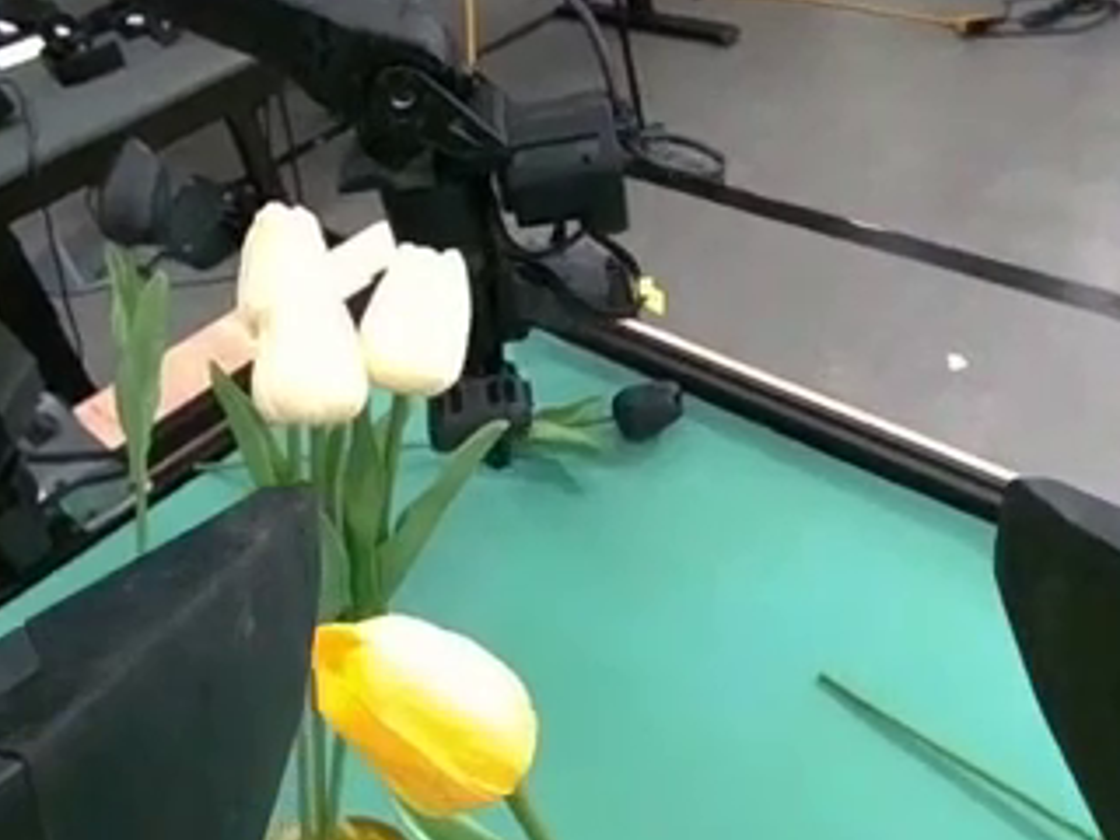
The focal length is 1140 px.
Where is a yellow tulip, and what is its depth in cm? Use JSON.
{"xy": [421, 698], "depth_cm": 20.9}
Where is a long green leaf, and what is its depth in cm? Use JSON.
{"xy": [421, 519], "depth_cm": 37.2}
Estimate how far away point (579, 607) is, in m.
0.633
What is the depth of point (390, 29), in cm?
55.3
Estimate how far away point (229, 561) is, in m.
0.084
